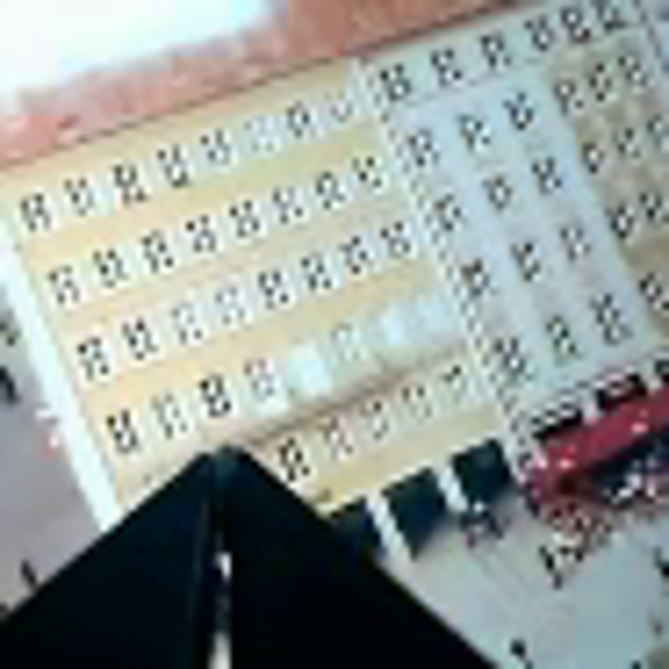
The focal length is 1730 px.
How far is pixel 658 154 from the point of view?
0.558m

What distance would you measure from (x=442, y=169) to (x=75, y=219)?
4.58 inches

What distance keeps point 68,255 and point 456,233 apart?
120 mm

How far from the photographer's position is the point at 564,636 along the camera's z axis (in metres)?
0.511

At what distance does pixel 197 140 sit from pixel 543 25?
0.125 m

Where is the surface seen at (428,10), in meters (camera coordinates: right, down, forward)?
(0.029, -0.101, 0.538)

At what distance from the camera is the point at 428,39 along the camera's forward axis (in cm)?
53.6

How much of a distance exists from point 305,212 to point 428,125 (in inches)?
1.99

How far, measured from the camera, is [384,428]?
504 millimetres

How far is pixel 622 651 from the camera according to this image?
1.697 feet

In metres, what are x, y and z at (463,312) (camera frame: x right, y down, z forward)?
(0.038, -0.007, 0.521)

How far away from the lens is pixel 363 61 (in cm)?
52.6

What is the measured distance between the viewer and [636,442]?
1.751ft

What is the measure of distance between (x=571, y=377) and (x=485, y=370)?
0.094ft

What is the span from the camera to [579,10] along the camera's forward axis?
558 millimetres

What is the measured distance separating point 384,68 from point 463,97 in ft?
0.088

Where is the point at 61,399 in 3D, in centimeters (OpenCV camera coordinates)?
(-7.5, 1.8, 47.0)

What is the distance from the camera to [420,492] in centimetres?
50.4
